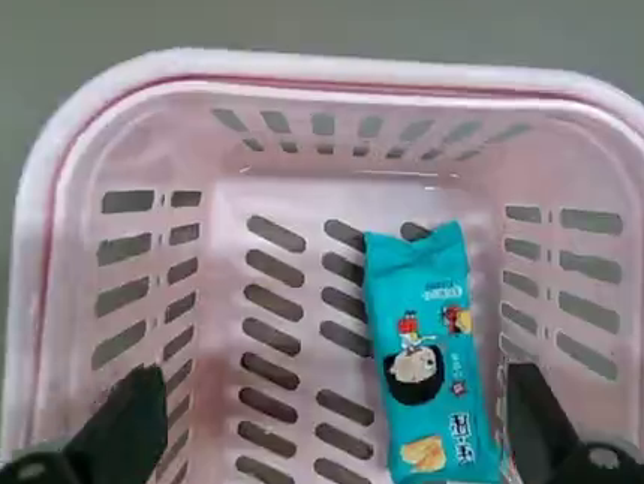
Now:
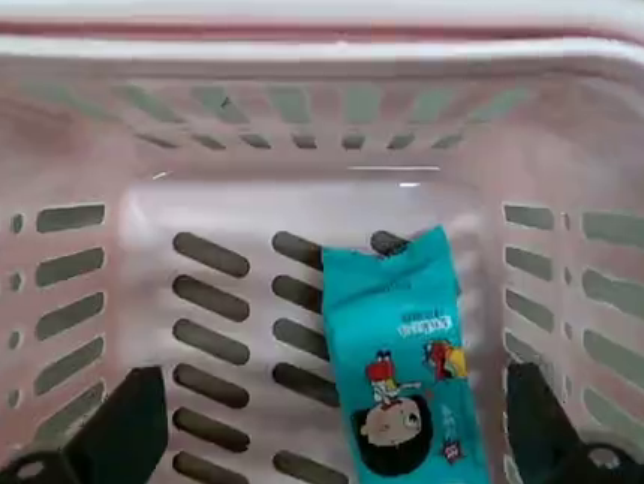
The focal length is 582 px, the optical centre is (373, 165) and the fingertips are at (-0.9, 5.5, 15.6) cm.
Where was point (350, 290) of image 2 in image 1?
[386, 265]
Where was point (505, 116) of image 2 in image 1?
[510, 142]
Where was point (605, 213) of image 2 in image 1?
[576, 210]
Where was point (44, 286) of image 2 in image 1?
[172, 246]
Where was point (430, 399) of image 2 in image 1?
[443, 348]
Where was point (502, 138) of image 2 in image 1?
[507, 157]
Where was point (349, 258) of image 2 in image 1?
[385, 241]
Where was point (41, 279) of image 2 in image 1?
[171, 240]
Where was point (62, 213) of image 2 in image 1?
[181, 195]
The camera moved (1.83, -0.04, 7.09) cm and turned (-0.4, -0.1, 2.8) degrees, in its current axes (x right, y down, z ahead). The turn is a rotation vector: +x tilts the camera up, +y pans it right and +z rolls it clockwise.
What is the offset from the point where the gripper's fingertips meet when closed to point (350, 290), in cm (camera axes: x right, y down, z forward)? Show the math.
In image 1: (386, 265)
Lens distortion: small
Corrected for the turn = (386, 265) rotated by (0.4, 0.1, -2.8) degrees = (392, 260)
Disparity in x = 392 - 350 = 42 px
Pixels from centre = 392 - 373 = 19 px
Depth = (focal length · move right - pixels from centre · move ahead) / disparity = (582 · 1.83 - 19 · 7.09) / 42 = (1065.06 - 134.71) / 42 = 930.35 / 42 = 22.2 cm
Right of the camera = (x - centre x) · depth / focal length = (350 - 373) · 22.2 / 582 = -0.9 cm
Down from the camera = (y - centre y) · depth / focal length = (290 - 165) · 22.2 / 582 = 4.8 cm
Offset = (right, down, depth) - fingertips = (-0.9, 4.8, 22.2) - (-0.9, 5.5, 15.6) = (0.0, -0.7, 6.6) cm
Between the fingers? no
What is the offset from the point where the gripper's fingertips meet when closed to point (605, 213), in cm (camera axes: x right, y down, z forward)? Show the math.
In image 1: (576, 210)
Lens distortion: small
Corrected for the turn = (576, 210) rotated by (0.4, 0.1, -2.8) degrees = (579, 196)
Disparity in x = 579 - 605 = -26 px
Pixels from centre = 579 - 373 = 206 px
Depth = (focal length · move right - pixels from centre · move ahead) / disparity = (582 · 1.83 - 206 · 7.09) / (-26) = (1065.06 - 1460.54) / (-26) = -395.48 / (-26) = 15.2 cm
Right of the camera = (x - centre x) · depth / focal length = (605 - 373) · 15.2 / 582 = 6.1 cm
Down from the camera = (y - centre y) · depth / focal length = (213 - 165) · 15.2 / 582 = 1.3 cm
Offset = (right, down, depth) - fingertips = (6.1, 1.3, 15.2) - (-0.9, 5.5, 15.6) = (7.0, -4.2, -0.4) cm
Between the fingers? no
